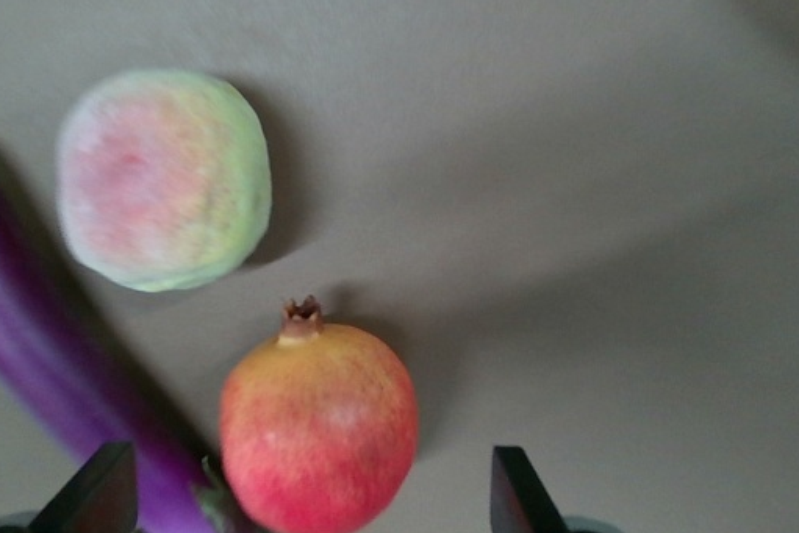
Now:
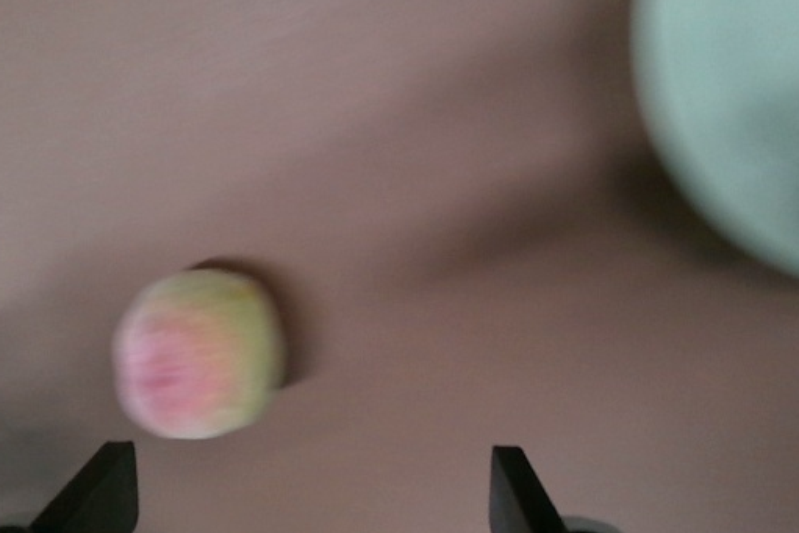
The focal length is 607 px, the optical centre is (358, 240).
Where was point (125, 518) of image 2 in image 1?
on the gripper
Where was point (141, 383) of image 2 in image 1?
[85, 182]
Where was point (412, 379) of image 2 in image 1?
[436, 241]
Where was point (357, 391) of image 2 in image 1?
[365, 262]
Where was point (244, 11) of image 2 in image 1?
out of view
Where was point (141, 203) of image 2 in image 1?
[100, 5]
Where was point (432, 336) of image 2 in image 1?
[465, 181]
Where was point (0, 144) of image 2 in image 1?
out of view
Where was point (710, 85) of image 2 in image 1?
out of view
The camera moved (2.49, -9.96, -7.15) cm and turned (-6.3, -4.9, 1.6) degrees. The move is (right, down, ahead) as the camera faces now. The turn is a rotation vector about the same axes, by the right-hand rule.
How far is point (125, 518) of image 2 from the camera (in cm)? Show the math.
Same point in image 1: it moves with the camera, so can't triangulate
Depth ≈ 14.4 cm
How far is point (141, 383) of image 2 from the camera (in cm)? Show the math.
Same point in image 1: (85, 182)
Lens distortion: small
Corrected for the turn = (85, 182) rotated by (6.3, 4.9, -1.6) degrees = (139, 124)
Parallax in y = 124 − 383 = -259 px
Pixels from centre = 124 − 240 = -116 px
Depth = (focal length × move down − pixels from centre × move ahead) ÷ parallax = (607 × (-9.96) − (-116) × (-7.15)) ÷ (-259) = (-6045.72 − 829.4) ÷ (-259) = -6875.12 ÷ (-259) = 26.5 cm
